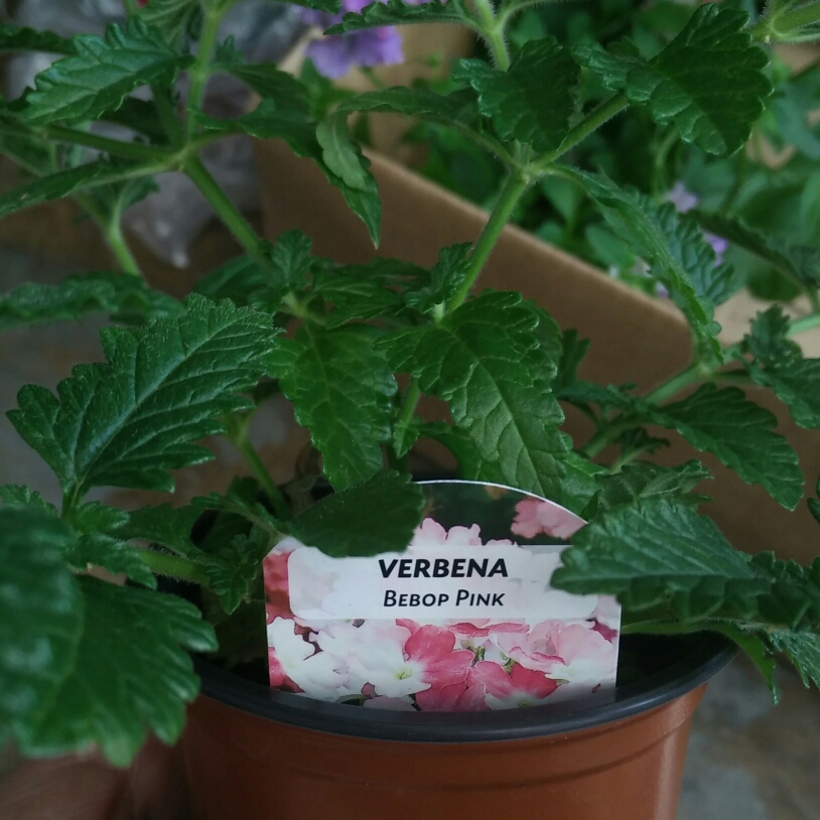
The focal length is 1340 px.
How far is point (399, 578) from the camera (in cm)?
24.6
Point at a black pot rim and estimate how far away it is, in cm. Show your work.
Position in the image: (476, 725)
Edges: (202, 693), (734, 653)
Size in pixels = √((734 - 202)² + (693 - 653)²) = 534 px
True size ≈ 9.9 cm
Distance from the camera = focal length × true size / size in pixels = 1340 × 9.9 / 534 = 24.8 cm
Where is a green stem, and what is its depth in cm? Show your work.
Position in the image: (490, 236)
Edges: (450, 312), (520, 176)
Size in pixels = √((520 - 450)² + (312 - 176)²) = 153 px
True size ≈ 3.0 cm
Distance from the camera = focal length × true size / size in pixels = 1340 × 3.0 / 153 = 26.3 cm
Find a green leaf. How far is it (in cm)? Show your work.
Position in the image: (147, 398)
Edges: (44, 458), (268, 325)
Size in pixels = √((268 - 44)² + (458 - 325)²) = 261 px
True size ≈ 4.8 cm
Distance from the camera = focal length × true size / size in pixels = 1340 × 4.8 / 261 = 24.6 cm
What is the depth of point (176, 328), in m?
0.25
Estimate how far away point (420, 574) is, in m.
0.25
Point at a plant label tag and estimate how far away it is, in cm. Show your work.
Position in the image: (442, 613)
Edges: (270, 626), (615, 601)
Size in pixels = √((615 - 270)² + (626 - 601)²) = 346 px
True size ≈ 6.4 cm
Distance from the camera = focal length × true size / size in pixels = 1340 × 6.4 / 346 = 24.8 cm
